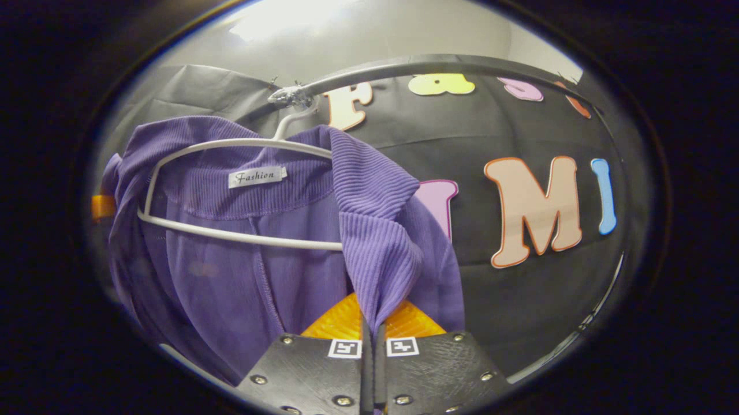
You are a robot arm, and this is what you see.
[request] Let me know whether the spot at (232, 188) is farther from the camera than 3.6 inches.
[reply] Yes
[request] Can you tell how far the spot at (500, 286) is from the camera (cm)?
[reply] 33.9 centimetres
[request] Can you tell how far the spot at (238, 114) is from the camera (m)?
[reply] 0.473 metres
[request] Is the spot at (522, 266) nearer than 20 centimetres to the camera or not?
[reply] No
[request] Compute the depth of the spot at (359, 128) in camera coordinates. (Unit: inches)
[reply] 20.9 inches
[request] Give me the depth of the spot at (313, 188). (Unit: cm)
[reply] 16.0 centimetres
